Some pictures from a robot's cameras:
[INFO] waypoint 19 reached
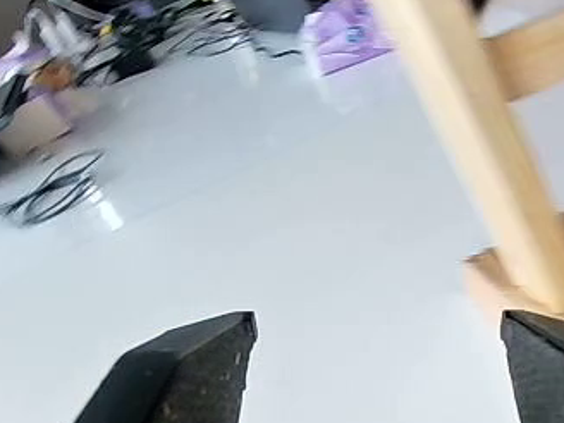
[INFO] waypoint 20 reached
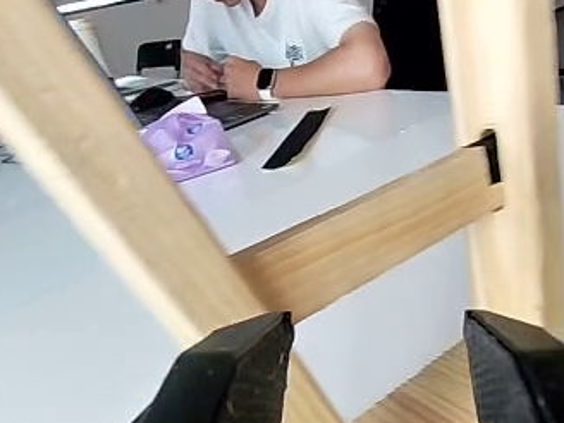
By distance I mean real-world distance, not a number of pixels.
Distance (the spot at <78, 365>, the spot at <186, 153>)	37.1 cm
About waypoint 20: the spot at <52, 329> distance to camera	42.6 cm
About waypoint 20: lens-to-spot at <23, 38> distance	10.7 cm
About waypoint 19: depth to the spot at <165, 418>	6.4 cm
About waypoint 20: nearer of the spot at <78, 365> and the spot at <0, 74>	the spot at <0, 74>
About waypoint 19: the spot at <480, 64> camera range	18.3 cm
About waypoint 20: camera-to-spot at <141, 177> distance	11.4 cm
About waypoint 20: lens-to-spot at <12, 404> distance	34.7 cm
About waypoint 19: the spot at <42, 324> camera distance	39.1 cm
